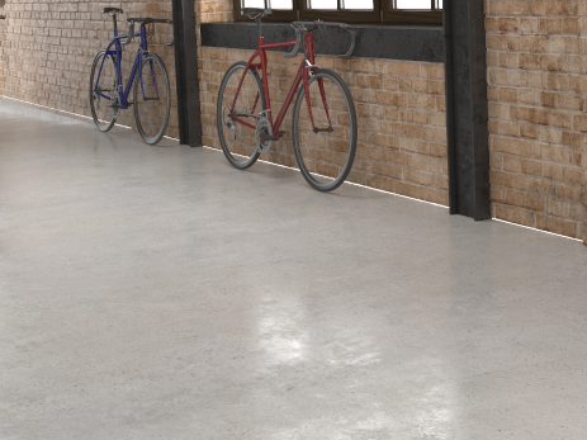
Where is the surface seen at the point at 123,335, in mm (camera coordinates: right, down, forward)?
(-582, 391, 3990)

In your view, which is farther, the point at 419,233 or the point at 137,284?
the point at 419,233

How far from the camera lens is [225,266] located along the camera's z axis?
4.84 m

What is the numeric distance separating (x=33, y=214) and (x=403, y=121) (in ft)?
6.73

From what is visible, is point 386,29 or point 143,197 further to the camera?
point 143,197

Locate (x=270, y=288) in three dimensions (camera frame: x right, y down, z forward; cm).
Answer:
(-9, 26, 446)

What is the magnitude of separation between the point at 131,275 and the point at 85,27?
6061 mm

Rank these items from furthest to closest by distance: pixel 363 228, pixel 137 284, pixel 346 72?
pixel 346 72
pixel 363 228
pixel 137 284

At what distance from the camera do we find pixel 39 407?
3368 millimetres

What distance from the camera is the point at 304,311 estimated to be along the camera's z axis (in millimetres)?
4139

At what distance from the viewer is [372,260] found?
4.80m

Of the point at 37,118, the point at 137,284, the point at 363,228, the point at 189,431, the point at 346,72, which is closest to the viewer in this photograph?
the point at 189,431

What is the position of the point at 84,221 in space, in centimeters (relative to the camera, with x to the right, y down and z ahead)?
(-108, 0, 593)

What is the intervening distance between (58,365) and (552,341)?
1.58 meters

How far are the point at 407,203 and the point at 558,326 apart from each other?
7.22 ft

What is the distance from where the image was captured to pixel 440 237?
16.8ft

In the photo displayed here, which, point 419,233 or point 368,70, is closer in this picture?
point 419,233

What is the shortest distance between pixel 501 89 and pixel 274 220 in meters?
1.33

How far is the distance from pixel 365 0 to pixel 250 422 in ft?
13.1

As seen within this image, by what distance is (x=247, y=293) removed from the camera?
441cm

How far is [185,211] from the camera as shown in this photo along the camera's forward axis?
19.8 feet

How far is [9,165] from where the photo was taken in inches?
313

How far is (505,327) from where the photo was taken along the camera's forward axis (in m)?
3.81
